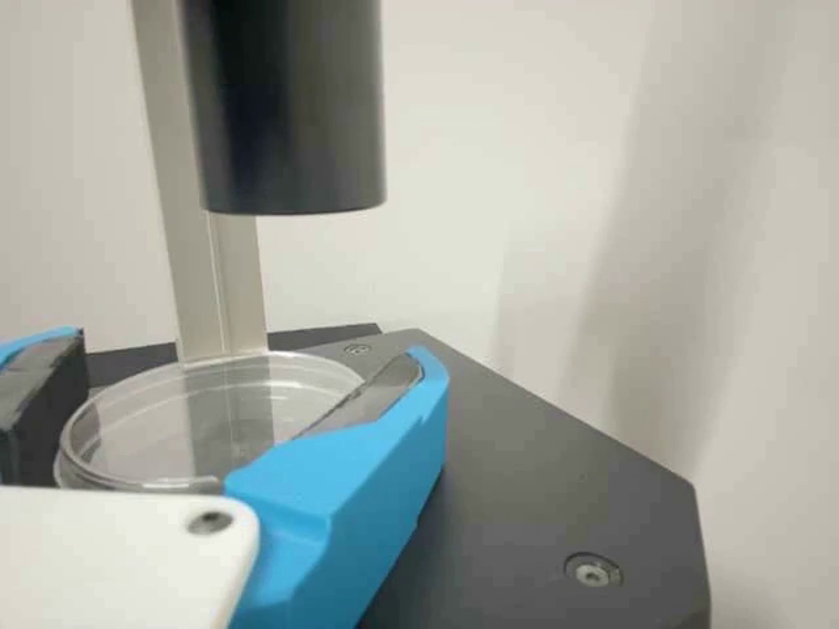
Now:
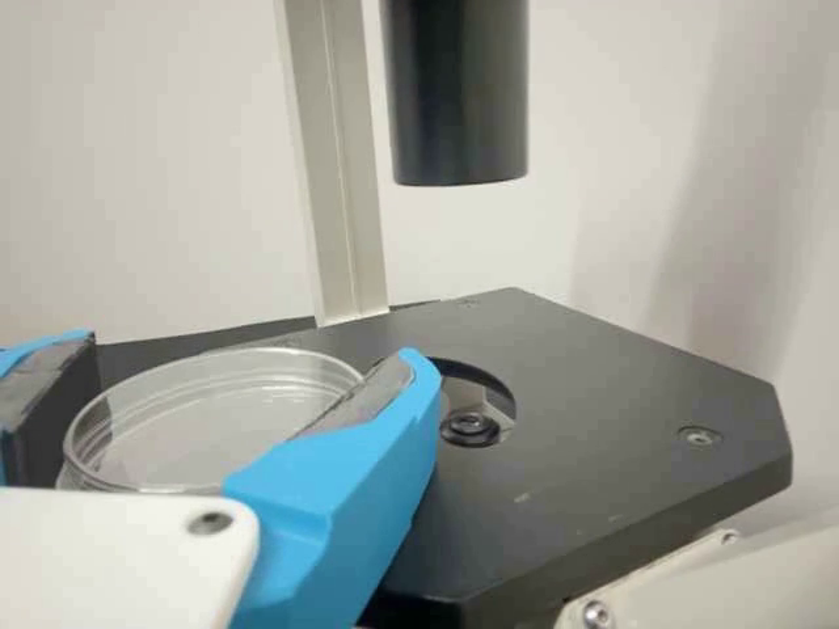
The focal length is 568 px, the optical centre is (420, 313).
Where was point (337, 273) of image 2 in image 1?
[206, 316]
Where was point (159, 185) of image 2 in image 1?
[64, 191]
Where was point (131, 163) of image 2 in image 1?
[32, 166]
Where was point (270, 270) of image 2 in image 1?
hidden
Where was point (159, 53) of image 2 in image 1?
[64, 47]
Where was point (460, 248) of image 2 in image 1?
[390, 272]
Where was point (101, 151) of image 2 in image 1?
out of view
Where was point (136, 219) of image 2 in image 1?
[38, 228]
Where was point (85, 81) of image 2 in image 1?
out of view
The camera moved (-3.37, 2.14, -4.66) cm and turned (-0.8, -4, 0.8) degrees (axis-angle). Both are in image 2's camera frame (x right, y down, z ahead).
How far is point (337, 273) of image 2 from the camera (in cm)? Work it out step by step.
Match in image 1: (206, 316)
Lens distortion: small
Without the rotation = (206, 316) rotated by (0.8, 4, -0.8) degrees = (250, 311)
Parallax in x = 250 - 337 = -87 px
Pixels from centre = 250 - 420 = -170 px
Depth = (focal length * move right - pixels from centre * move ahead) / parallax = (568 * (-3.37) - (-170) * (-4.66)) / (-87) = (-1914.16 - 792.2) / (-87) = -2706.36 / (-87) = 31.1 cm
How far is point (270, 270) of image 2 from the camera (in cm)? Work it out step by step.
Match in image 1: hidden, so can't triangulate
Estimated depth: about 80.3 cm
